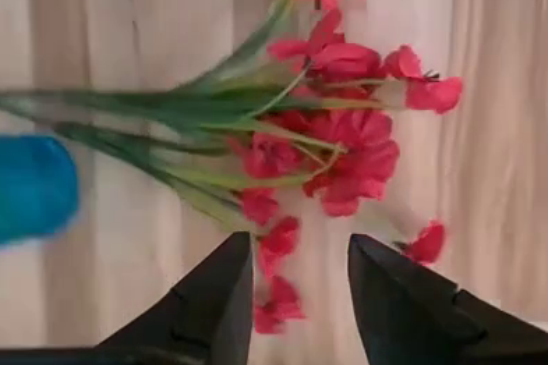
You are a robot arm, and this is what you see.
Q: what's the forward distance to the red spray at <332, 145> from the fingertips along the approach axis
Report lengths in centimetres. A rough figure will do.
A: 9 centimetres
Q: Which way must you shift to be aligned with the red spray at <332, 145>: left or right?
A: right
